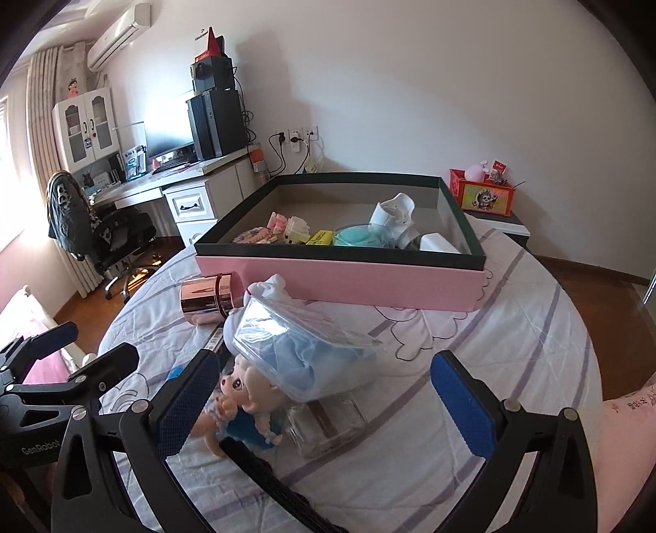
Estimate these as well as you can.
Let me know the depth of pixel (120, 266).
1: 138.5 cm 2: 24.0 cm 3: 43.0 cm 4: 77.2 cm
1
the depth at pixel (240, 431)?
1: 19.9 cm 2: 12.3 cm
2
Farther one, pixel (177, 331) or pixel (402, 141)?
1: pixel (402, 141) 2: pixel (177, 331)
1
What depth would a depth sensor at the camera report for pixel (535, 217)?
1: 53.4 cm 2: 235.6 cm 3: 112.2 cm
3
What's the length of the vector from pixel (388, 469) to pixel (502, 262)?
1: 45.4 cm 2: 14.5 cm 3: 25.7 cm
3
